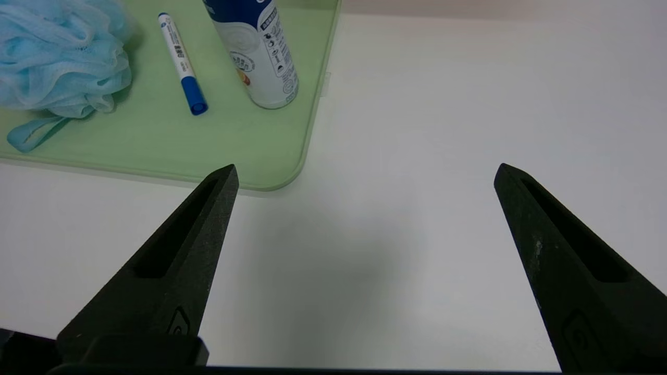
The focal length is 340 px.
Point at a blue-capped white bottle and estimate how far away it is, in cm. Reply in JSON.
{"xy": [246, 21], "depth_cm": 23.2}
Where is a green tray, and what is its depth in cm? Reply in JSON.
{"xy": [147, 139], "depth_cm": 32.7}
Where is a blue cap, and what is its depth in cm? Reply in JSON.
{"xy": [198, 104], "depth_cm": 32.7}
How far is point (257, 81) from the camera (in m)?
0.286
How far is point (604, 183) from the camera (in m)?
0.271
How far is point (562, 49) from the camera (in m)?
0.326
